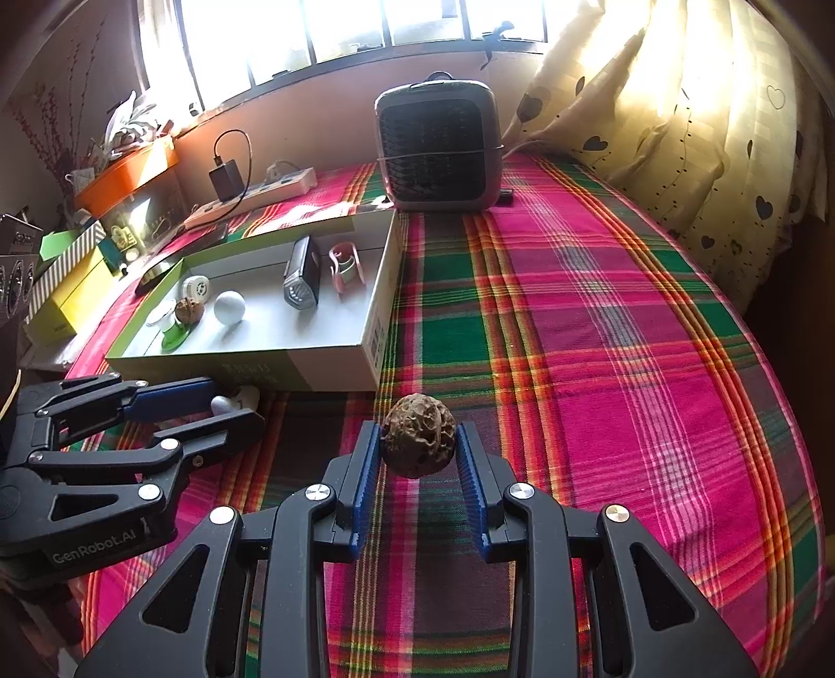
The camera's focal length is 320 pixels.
Prompt: In this gripper camera view, is the walnut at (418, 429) narrow enough to fit between fingers that open to 2 inches?
Response: yes

Prompt: From the walnut at (418, 429) to the cardboard box at (326, 347): what is the 3D move in camera-relative left/right, up/down and forward/back? Use inches. Positive means right and down and forward.
Response: -1.6, -1.1, 1.3

